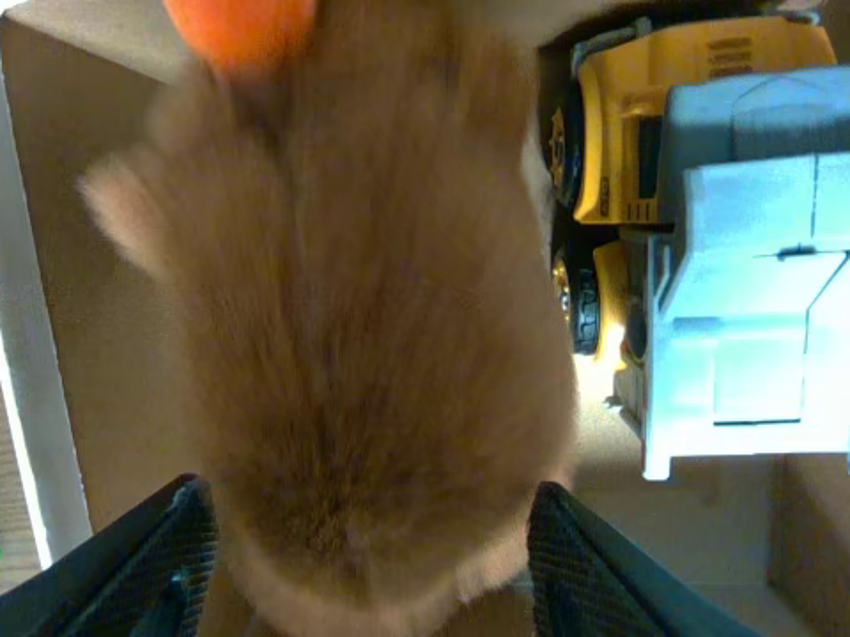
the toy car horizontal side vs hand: Right
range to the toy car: 10.2cm
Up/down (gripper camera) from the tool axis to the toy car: Up
